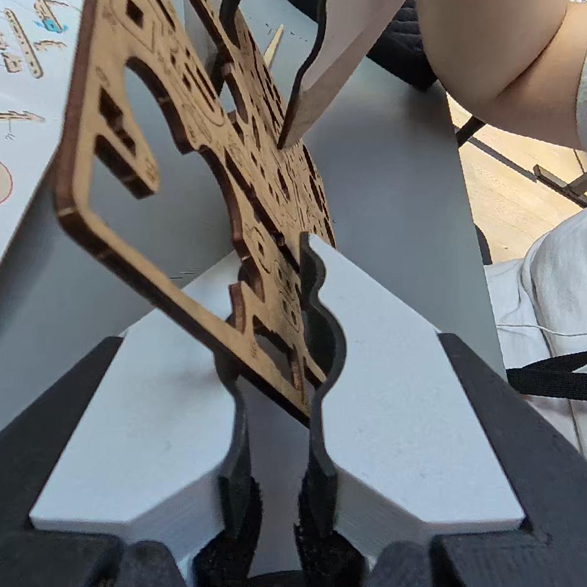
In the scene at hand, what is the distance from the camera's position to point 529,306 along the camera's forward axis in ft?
1.16

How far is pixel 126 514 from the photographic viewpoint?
2.56 inches

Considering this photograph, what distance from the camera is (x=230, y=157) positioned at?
109 mm

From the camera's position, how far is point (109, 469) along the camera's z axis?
2.79 inches

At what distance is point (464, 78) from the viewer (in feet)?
1.26

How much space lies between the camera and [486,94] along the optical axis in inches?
15.68

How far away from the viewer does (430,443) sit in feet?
0.24

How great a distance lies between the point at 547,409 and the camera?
307 mm

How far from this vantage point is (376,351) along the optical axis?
9.2 cm
